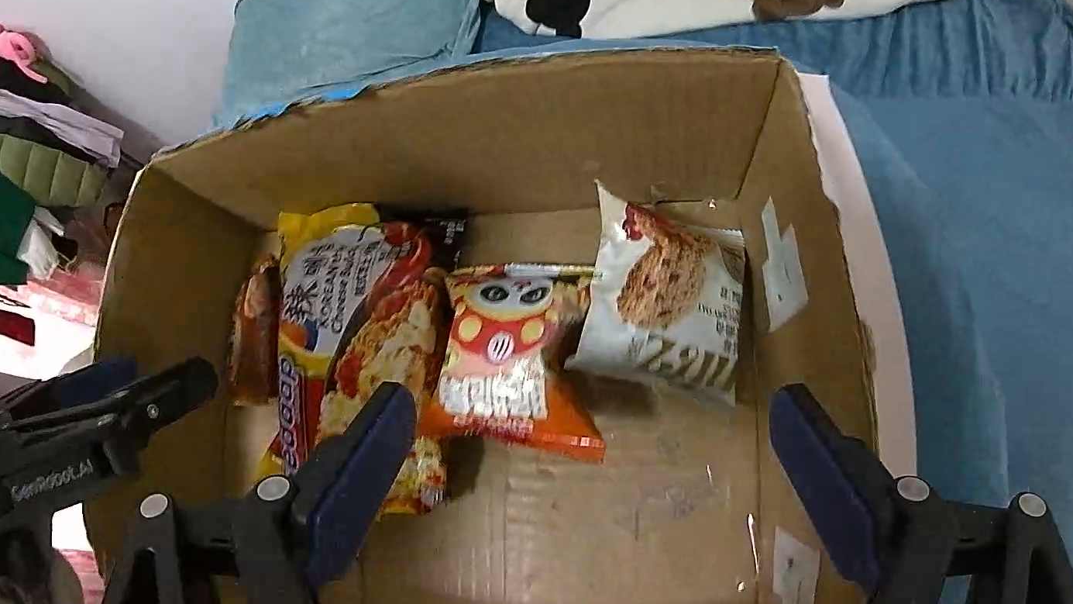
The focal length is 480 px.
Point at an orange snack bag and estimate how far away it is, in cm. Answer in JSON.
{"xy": [506, 388], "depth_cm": 17.8}
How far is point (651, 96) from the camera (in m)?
0.176
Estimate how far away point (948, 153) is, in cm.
56.0
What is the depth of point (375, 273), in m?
0.223
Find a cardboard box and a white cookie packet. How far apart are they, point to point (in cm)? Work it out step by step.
Cardboard box: at (565, 598), depth ≈ 18.7 cm
White cookie packet: at (665, 291), depth ≈ 19.6 cm
Offset in the image plane ≈ 15.5 cm
Depth offset = 19.6 - 18.7 = 0.9 cm
Distance = sqrt(offset in the image plane^2 + depth offset^2) = sqrt(15.5^2 + 0.9^2) = 15.5 cm
